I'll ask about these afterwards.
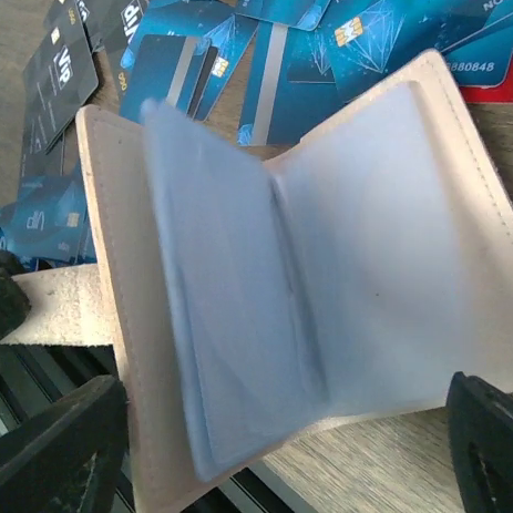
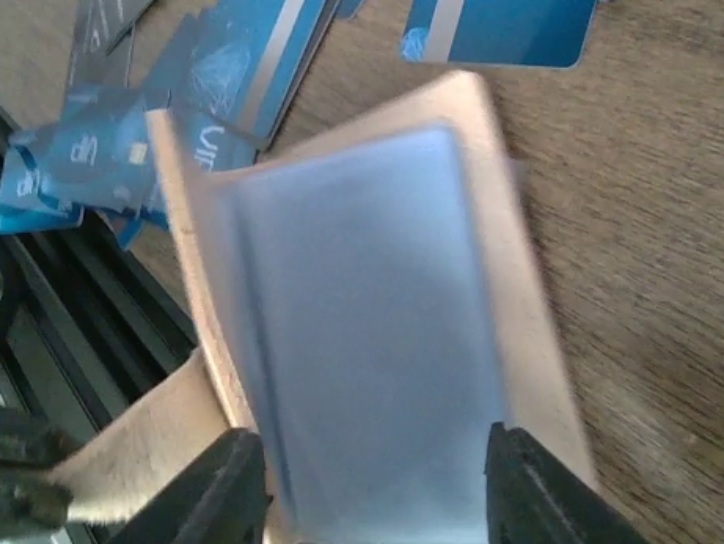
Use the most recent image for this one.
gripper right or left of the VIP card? left
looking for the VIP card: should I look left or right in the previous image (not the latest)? left
